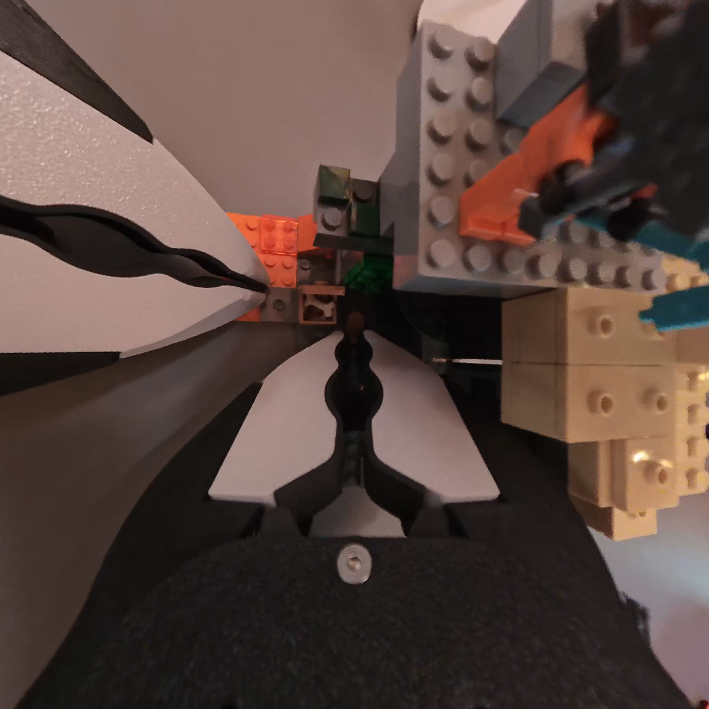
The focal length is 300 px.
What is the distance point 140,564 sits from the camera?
0.053 m

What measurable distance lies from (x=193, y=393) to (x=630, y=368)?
0.489 ft

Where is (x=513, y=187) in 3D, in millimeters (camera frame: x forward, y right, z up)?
(46, 25, 26)

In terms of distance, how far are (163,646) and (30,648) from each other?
0.149 m

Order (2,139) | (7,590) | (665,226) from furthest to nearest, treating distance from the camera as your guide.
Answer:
(7,590)
(2,139)
(665,226)

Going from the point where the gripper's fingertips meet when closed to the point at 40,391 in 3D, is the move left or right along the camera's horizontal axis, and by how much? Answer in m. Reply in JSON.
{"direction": "left", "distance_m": 0.125}

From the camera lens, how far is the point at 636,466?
6.4 cm

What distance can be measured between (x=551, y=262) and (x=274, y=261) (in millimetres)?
109

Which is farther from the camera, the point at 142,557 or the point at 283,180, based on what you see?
the point at 283,180

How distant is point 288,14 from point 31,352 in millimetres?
182

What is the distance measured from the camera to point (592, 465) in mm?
67

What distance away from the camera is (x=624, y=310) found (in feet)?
0.208

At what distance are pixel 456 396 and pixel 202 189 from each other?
99 mm

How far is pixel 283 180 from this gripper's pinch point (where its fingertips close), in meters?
0.082

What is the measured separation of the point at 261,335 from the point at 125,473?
0.081 m

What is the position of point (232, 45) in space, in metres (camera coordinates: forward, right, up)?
(0.136, -0.056, 0.141)

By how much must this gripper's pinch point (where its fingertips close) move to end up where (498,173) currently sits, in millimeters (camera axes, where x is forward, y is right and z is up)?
(-95, 23, 21)

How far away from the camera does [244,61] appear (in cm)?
13.7

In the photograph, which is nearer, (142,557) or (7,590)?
(142,557)

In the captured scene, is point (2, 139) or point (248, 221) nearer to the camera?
point (2, 139)

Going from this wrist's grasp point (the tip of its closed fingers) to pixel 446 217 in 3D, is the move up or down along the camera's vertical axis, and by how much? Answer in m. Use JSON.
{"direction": "up", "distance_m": 0.017}

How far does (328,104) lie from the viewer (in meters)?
0.147

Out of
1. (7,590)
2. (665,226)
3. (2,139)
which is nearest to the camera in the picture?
(665,226)

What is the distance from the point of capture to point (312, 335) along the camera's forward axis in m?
0.146

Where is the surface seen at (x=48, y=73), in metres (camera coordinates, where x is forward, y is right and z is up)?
(0.061, -0.063, 0.058)

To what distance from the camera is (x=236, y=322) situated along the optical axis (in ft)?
0.450

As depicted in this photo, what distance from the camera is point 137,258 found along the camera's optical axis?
12.5 cm
